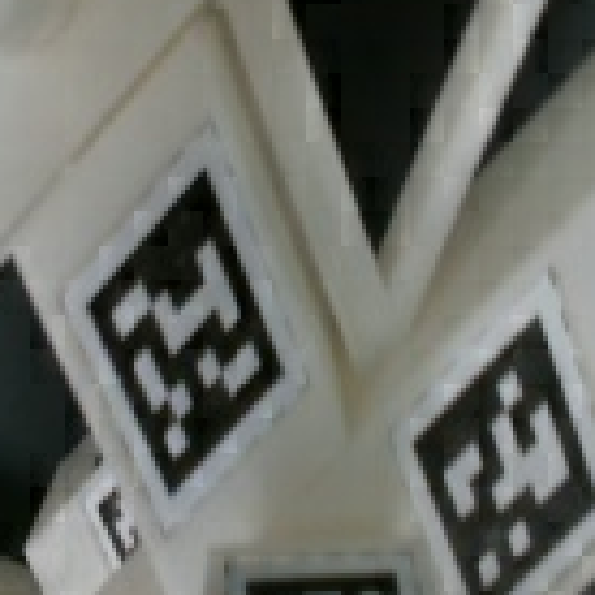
Input: How far are the X-braced panel @ [437, 40] and the surface at [97, 532] from each other in centimetres? Just the number.
Output: 11.8
Input: Straight-line distance, the surface at [390, 135] to the surface at [459, 338] in centimetres? Just the number.
Output: 9.7
Input: Estimate depth: the X-braced panel @ [437, 40]. In centimetres, please. Just the number.
Output: 18.7
Input: Measure the surface at [562, 450] to the surface at [84, 153], straight line. In centimetres, please. Just the number.
Output: 7.2
Input: Need to know if the surface at [390, 135] is further from the camera than the surface at [338, 286]. Yes or no?
Output: Yes.
